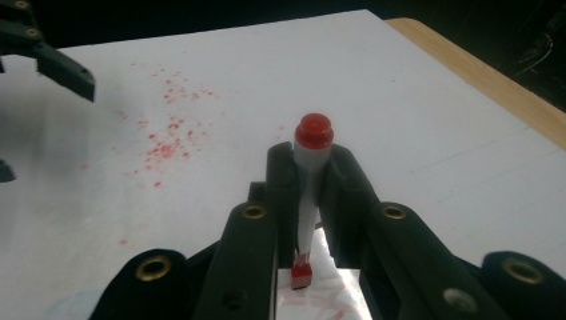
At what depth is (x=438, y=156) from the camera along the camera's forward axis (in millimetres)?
245

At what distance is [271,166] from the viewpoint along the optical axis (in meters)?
0.092

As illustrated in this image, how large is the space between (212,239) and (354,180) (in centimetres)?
12.8

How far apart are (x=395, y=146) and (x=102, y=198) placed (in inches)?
9.09

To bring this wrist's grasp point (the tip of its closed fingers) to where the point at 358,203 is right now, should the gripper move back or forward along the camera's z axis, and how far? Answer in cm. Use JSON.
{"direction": "back", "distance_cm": 3.5}

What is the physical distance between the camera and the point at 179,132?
24.1cm

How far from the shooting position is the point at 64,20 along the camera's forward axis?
34.6 cm

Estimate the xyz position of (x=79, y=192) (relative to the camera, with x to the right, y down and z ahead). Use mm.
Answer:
(-139, 22, 198)

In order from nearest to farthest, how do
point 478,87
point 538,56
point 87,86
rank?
point 87,86 < point 478,87 < point 538,56

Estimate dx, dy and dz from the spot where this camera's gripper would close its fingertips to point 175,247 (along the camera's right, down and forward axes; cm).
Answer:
(-7.4, 4.5, 6.5)

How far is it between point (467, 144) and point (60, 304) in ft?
1.039

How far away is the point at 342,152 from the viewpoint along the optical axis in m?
0.097

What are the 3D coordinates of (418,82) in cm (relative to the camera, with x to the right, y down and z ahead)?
(15.1, -8.7, 31.8)

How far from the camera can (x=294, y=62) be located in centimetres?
32.6

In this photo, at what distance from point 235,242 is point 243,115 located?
20.7 centimetres

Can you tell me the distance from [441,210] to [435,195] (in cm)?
1.3

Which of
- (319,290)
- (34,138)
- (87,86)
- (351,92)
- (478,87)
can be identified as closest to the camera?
(319,290)

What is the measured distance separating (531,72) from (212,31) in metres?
1.805

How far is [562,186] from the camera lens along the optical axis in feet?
0.766

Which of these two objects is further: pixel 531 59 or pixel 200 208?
pixel 531 59

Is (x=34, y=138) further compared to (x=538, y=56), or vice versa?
(x=538, y=56)

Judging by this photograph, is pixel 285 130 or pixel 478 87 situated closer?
pixel 285 130

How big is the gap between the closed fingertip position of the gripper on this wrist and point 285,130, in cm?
14.5

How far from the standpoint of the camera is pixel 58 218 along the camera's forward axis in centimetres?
18.5

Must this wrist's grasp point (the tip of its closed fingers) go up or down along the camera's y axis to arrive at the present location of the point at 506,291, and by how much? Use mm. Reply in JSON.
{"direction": "down", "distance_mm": 17}

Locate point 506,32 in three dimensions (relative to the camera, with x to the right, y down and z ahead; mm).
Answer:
(1071, -612, 1369)

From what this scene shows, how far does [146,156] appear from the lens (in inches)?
8.77
